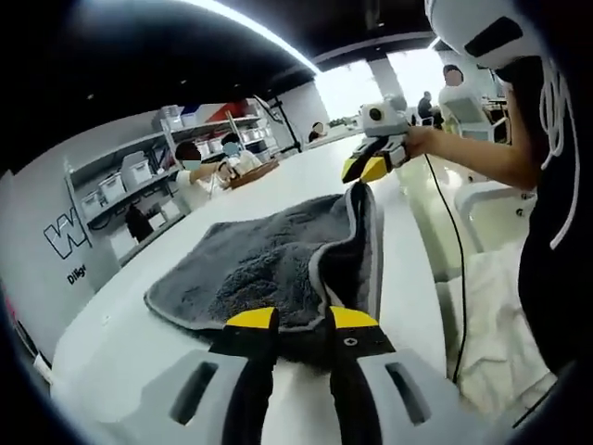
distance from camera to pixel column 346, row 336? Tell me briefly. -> From the lens, pixel column 346, row 336 is about 75mm away.
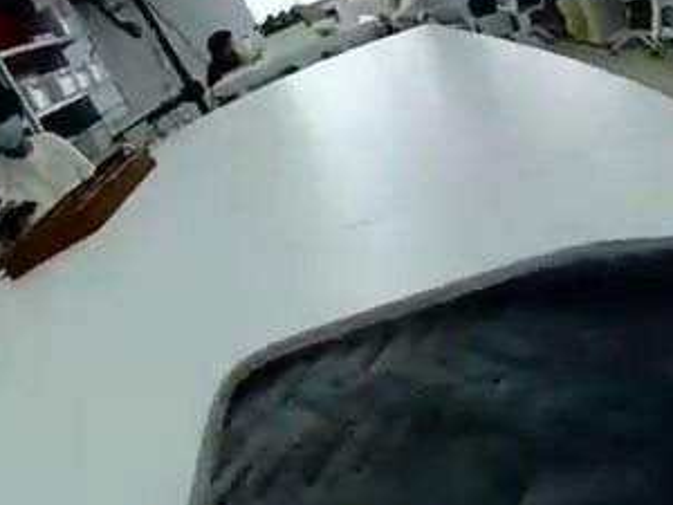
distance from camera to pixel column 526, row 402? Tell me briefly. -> From the lens, pixel column 526, row 402 is about 159mm away.
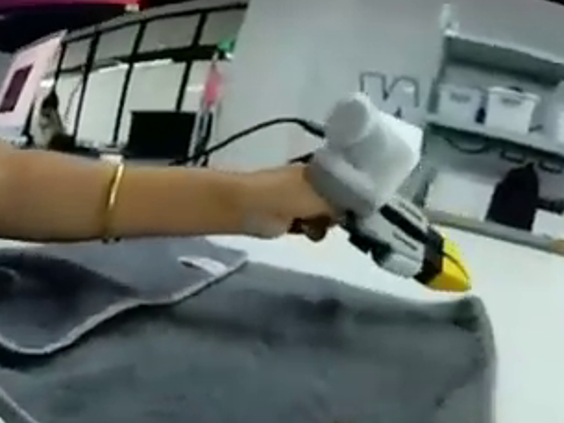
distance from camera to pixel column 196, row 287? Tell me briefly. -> From the lens, pixel column 196, row 287 is about 353mm away.
